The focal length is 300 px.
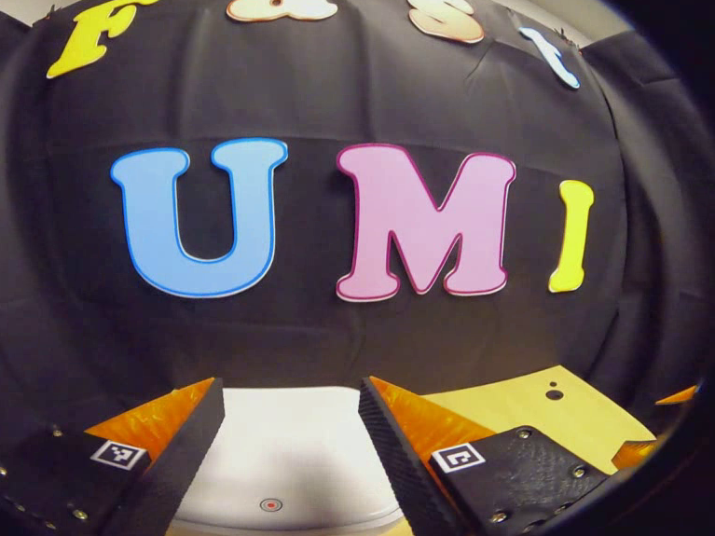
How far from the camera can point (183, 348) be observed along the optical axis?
51.8cm

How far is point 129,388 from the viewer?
1.702 ft

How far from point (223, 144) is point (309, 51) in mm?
270

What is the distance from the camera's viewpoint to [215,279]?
48.8cm

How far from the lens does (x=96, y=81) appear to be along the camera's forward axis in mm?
325

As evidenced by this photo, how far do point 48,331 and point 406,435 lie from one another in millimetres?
828

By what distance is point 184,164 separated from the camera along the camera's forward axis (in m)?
0.424

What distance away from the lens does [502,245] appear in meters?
0.566

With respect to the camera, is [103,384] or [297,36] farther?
[103,384]

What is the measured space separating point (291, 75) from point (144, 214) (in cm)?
40.2

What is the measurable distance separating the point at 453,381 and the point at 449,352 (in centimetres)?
11.2

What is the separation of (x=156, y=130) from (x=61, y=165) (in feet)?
0.876

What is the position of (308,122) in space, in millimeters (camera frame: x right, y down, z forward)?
(-73, -284, 452)

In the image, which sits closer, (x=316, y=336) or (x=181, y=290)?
(x=181, y=290)

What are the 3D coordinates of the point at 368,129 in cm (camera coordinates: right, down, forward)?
(3.1, -27.4, 47.2)

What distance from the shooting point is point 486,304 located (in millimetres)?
601

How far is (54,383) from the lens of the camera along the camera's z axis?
1.328 ft

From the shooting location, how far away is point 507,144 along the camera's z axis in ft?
1.712

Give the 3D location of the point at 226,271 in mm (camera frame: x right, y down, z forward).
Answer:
(-229, 9, 489)

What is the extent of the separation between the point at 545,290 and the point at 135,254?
90.3cm

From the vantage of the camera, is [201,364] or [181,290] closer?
[181,290]
